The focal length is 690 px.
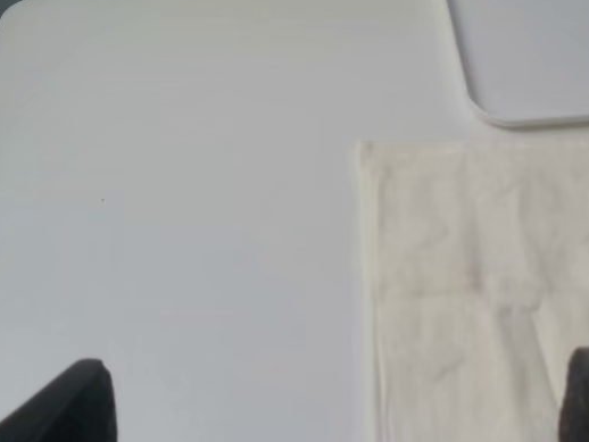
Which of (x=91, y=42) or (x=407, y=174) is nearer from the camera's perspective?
(x=407, y=174)

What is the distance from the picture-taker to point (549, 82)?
1.765ft

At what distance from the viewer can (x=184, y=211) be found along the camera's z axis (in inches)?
18.87

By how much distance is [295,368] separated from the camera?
1.308 ft

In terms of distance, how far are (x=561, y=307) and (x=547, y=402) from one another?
6.3cm

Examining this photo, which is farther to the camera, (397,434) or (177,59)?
(177,59)

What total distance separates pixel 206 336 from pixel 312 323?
0.064 metres

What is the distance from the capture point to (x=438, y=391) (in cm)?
38.3

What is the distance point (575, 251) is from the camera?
1.426ft

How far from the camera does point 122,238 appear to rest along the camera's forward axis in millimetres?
468

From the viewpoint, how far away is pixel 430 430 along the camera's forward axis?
37.0 centimetres

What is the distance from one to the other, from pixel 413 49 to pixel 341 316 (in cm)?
26.5

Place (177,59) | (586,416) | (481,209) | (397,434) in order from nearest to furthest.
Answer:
(586,416) → (397,434) → (481,209) → (177,59)

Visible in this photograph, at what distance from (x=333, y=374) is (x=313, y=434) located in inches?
1.42

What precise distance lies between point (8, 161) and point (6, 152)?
11 millimetres

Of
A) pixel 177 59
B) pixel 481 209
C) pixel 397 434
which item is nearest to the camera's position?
pixel 397 434

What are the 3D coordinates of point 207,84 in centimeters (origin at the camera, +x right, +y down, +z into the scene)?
(-7.1, -11.1, 56.4)

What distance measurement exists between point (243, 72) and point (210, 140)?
8.2 cm

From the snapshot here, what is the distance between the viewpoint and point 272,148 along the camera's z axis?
20.23 inches

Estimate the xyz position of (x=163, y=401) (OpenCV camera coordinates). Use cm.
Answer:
(-7.3, 10.1, 39.2)

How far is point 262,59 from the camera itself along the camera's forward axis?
58.1 cm

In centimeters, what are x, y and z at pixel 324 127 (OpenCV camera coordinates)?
(2.3, -7.1, 52.4)
